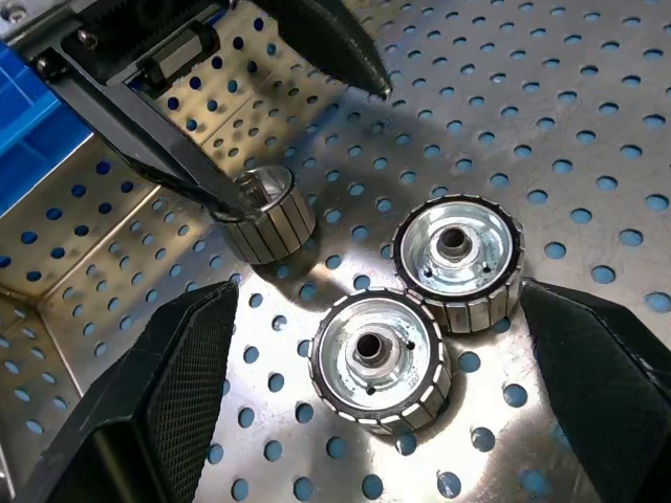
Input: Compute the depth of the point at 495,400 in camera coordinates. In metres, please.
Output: 0.116 metres
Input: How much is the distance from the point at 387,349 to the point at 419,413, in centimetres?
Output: 1.9 centimetres
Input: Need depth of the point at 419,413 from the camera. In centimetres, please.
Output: 11.0 centimetres
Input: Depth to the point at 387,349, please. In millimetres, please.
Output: 113 millimetres
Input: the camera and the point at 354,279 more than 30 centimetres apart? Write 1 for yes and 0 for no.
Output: 0
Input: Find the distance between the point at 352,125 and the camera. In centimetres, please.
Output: 18.9 centimetres
